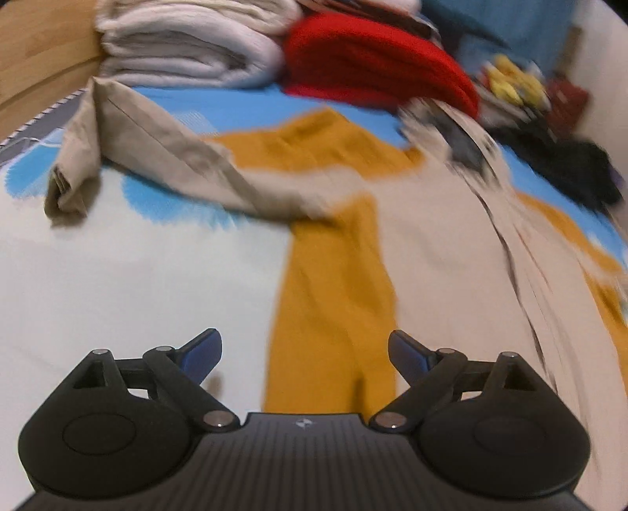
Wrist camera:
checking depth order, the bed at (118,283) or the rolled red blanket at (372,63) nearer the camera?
The bed
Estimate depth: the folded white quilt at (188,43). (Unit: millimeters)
Roughly 550 millimeters
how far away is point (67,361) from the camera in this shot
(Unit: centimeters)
Roughly 16.3 centimeters
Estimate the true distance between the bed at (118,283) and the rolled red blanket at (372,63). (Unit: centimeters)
Roughly 71.6 centimeters
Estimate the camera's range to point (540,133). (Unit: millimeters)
Roughly 805 millimeters
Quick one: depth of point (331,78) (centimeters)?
Roughly 64.9 centimeters
